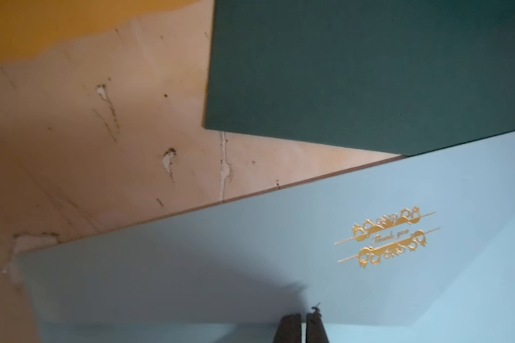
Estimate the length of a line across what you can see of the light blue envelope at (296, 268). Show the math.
Real span ≈ 17.7 cm
Opposite edges: (78, 323), (513, 215)
Span in the image = sqrt((513 - 78)^2 + (323 - 215)^2) = 448 px
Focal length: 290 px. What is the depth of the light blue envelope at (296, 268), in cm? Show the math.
Distance from the camera = focal length * real span / span in the image = 290 * 17.7 / 448 = 11.5 cm
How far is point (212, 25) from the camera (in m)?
0.084
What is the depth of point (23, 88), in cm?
7.0
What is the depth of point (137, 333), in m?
0.085
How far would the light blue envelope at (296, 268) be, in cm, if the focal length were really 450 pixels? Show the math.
Distance from the camera = focal length * real span / span in the image = 450 * 17.7 / 448 = 17.8 cm
